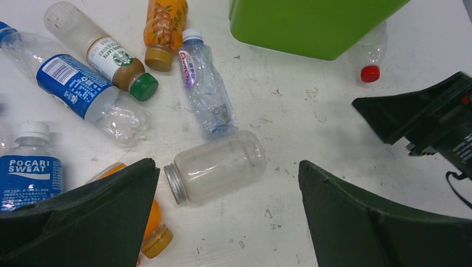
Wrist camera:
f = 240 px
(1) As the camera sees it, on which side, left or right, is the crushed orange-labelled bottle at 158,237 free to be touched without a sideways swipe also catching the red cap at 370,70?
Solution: left
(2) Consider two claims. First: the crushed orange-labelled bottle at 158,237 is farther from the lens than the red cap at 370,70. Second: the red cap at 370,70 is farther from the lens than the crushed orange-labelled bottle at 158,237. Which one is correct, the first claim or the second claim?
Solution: the second claim
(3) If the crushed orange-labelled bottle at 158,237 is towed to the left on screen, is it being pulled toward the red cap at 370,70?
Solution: no
